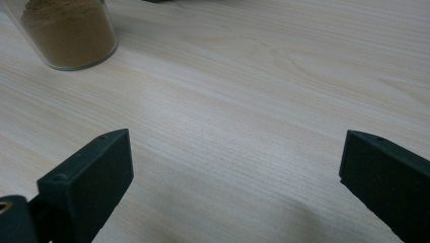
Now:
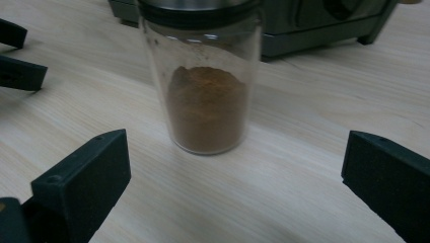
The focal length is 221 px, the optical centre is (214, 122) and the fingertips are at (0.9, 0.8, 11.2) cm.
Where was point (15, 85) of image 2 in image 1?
out of view
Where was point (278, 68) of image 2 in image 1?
[164, 7]
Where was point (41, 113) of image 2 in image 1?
out of view
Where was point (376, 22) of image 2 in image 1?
out of view
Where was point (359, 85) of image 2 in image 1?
[230, 19]
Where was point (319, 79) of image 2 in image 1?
[197, 14]
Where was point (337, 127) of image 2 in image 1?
[194, 47]
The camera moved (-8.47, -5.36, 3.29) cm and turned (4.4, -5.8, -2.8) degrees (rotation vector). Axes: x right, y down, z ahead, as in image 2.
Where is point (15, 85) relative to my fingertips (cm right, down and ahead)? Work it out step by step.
Same point in image 1: out of view, so can't triangulate
Estimated depth ≈ 17.6 cm
Right of the camera ≈ -16.0 cm
Down from the camera ≈ -3.0 cm
From the fingertips = (right, down, depth) − fingertips = (-16.0, -3.0, 17.6) − (0.9, 0.8, 11.2) = (-16.9, -3.8, 6.4) cm
Between the fingers? no
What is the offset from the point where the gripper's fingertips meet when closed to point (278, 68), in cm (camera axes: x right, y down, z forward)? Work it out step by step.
Same point in image 1: (164, 7)
Lens distortion: small
Corrected for the turn = (164, 7) rotated by (-4.4, 5.8, 2.8) degrees = (193, 28)
Parallax in x = 193 − 278 = -85 px
Pixels from centre = 193 − 214 = -21 px
Depth = (focal length × move right − pixels from centre × move ahead) / parallax = (221 × (-8.47) − (-21) × 3.29) / (-85) = (-1871.87 − (-69.09)) / (-85) = -1802.78 / (-85) = 21.2 cm
Right of the camera = (x − centre x) × depth / focal length = (278 − 214) × 21.2 / 221 = 6.1 cm
Down from the camera = (y − centre y) × depth / focal length = (68 − 122) × 21.2 / 221 = -5.2 cm
From the fingertips = (right, down, depth) − fingertips = (6.1, -5.2, 21.2) − (0.9, 0.8, 11.2) = (5.2, -6.0, 10.0) cm
Between the fingers? no
